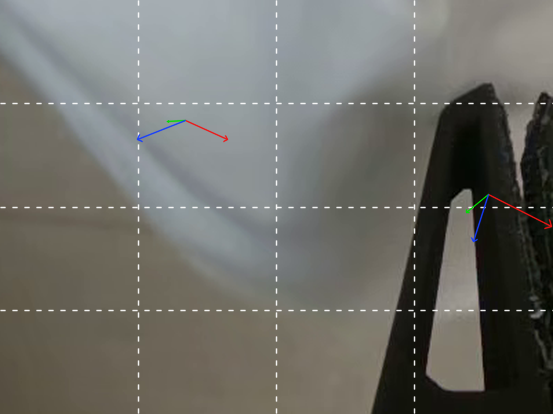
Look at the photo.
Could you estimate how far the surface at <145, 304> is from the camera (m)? 0.493 m.
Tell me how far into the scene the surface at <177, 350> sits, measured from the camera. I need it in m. 0.498 m.
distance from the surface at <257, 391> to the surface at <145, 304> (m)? 0.076 m.
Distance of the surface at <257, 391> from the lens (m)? 0.503 m.
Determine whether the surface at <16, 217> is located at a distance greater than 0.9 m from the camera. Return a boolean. False
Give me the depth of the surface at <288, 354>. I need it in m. 0.497 m.
